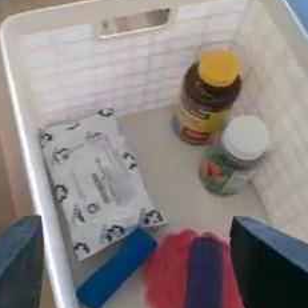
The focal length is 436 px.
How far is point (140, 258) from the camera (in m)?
0.520
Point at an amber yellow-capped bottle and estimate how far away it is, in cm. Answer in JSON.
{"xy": [208, 83], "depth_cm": 53.3}
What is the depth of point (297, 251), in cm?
8.4
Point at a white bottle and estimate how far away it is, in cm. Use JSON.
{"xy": [235, 149], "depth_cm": 49.8}
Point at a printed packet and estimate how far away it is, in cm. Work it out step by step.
Pixel: (95, 177)
Endpoints: (65, 122), (120, 239)
Apparent size = sqrt((120 - 65)^2 + (239 - 122)^2) = 129 px
Real size: about 17.0 cm
Depth = focal length * real size / apparent size = 436 * 17.0 / 129 = 57.5 cm
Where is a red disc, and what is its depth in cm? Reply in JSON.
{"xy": [168, 279], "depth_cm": 50.6}
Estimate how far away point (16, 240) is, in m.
0.090
